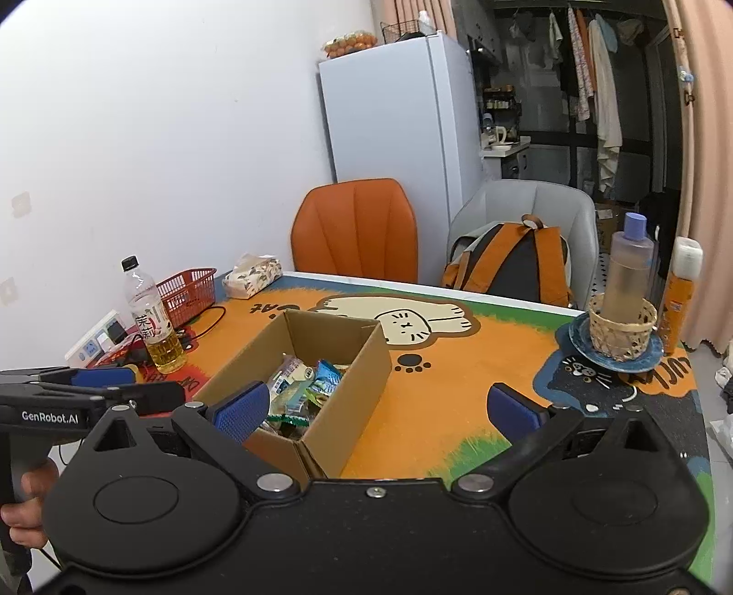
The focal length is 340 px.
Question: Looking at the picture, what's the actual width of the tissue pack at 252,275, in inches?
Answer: Around 3.7 in

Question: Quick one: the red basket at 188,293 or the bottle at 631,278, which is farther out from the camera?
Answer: The red basket

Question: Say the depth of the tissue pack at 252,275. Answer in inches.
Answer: Around 31.6 in

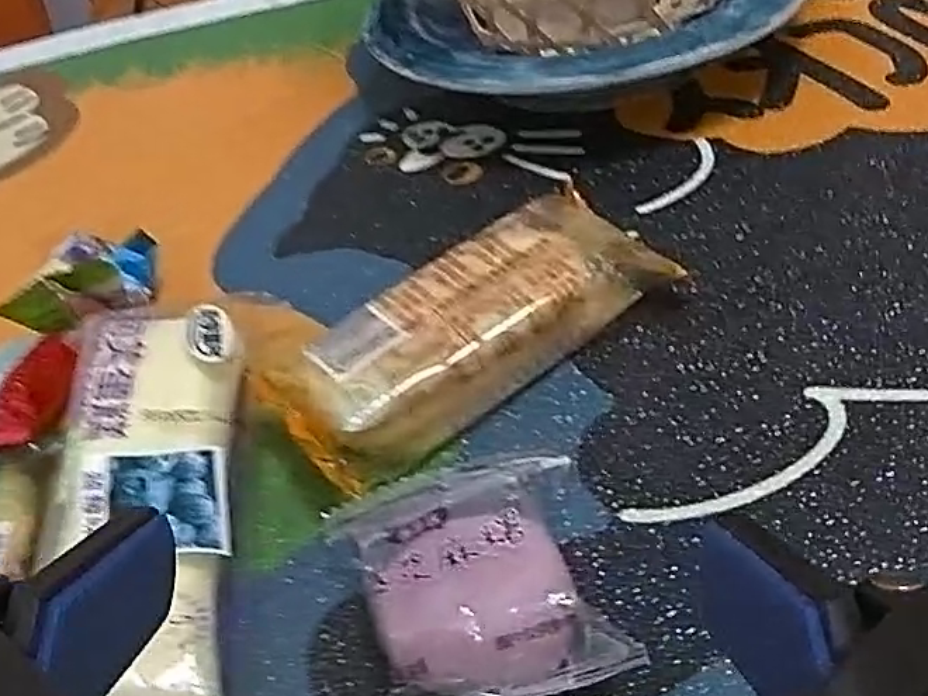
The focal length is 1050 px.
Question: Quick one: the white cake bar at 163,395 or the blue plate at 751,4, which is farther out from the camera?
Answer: The blue plate

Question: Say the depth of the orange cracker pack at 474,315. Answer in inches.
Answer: Around 9.7 in

